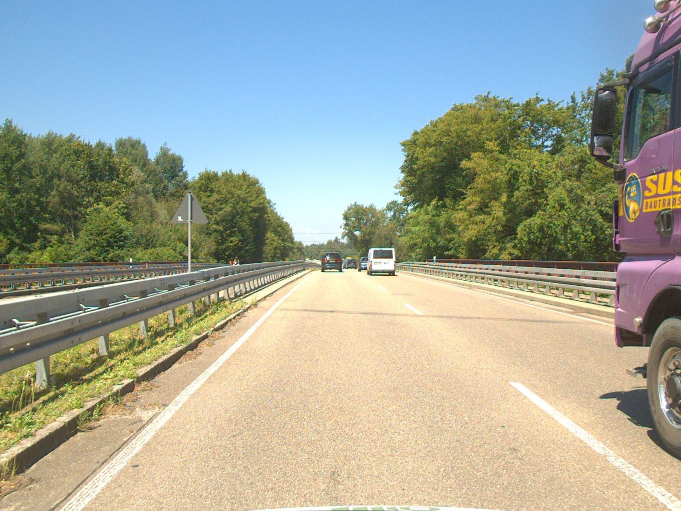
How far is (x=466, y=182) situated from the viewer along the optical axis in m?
59.9

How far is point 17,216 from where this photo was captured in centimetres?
7599

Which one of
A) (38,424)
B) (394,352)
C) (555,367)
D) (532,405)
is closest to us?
(38,424)

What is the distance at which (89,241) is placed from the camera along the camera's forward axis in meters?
73.5

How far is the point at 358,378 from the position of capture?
7925mm

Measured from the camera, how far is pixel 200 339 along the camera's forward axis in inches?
429

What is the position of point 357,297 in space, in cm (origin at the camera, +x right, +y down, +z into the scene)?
(53, 122, 2106)

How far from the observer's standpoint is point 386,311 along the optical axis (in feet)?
52.4

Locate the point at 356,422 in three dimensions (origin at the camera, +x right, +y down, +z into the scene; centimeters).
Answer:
(14, 138, 596)

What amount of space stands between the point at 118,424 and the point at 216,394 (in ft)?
4.04

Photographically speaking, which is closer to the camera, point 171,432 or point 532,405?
point 171,432

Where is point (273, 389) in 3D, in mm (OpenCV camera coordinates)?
(-711, 1359, 7348)

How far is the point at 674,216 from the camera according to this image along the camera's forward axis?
5.49 metres

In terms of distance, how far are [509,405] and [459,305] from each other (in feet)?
37.3

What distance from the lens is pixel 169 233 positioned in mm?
75449

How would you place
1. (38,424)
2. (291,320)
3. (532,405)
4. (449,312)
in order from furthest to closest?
(449,312)
(291,320)
(532,405)
(38,424)

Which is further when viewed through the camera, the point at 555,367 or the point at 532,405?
the point at 555,367

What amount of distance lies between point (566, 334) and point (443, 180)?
53.7 m

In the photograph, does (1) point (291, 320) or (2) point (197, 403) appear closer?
(2) point (197, 403)

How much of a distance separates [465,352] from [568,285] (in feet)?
49.3

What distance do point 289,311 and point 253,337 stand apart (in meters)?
4.68

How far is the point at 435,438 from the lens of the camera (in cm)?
541

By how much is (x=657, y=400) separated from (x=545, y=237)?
48496 millimetres
